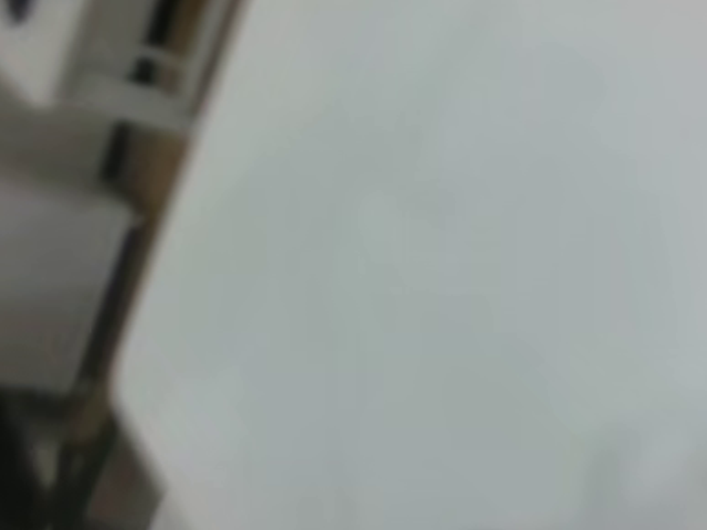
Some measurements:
range to the spot at pixel [653, 110] (millimetres) = 362
nearest to cam (the spot at pixel [344, 116]|the spot at pixel [702, 74]) = spot at pixel [702, 74]
viewer distance to the spot at pixel [295, 457] (millimetres) = 501
nearest to cam (the spot at pixel [225, 212]|the spot at pixel [342, 346]) = spot at pixel [342, 346]
the spot at pixel [653, 110] to the spot at pixel [342, 346] dist (millimetres) = 183
